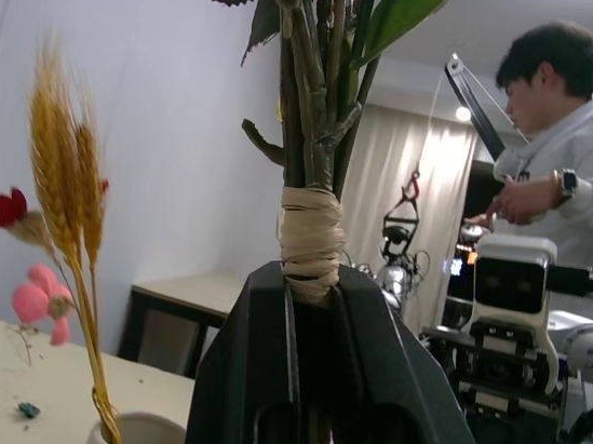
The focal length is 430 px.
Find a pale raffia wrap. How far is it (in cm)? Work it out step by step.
Pixel: (312, 238)
Edge pixels: (309, 302), (314, 188)
Size in the image = sqrt((314 - 309)^2 + (302 - 188)^2) = 114 px
True size: about 2.1 cm
Distance = focal length * true size / size in the image = 430 * 2.1 / 114 = 7.9 cm
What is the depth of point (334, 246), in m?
0.078
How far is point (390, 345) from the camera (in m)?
0.064
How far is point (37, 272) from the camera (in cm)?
23.9
